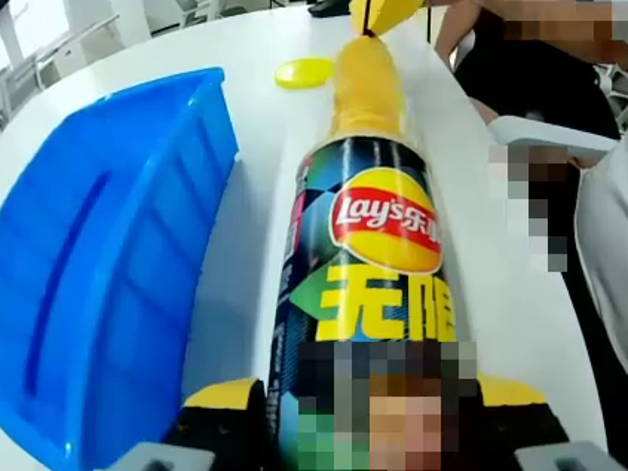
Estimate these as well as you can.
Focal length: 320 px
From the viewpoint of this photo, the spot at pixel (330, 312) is 86mm away.
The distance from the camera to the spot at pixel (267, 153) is 234mm.
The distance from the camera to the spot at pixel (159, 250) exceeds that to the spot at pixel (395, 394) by 59mm.
